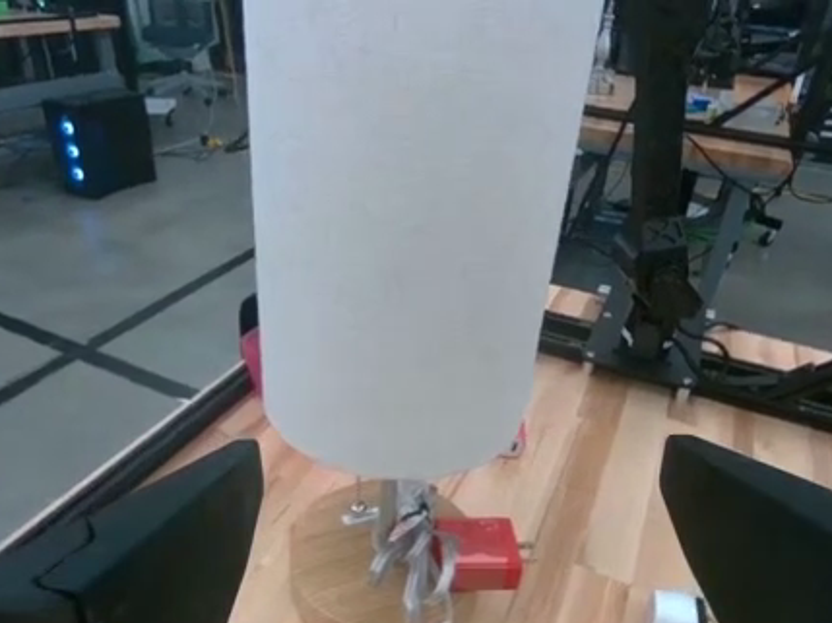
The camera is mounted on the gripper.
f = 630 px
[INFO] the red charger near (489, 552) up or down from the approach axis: down
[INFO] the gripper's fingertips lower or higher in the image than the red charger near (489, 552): higher
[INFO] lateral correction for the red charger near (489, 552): right
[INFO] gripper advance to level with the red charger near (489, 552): 26.3 cm
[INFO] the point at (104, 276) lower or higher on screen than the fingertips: higher
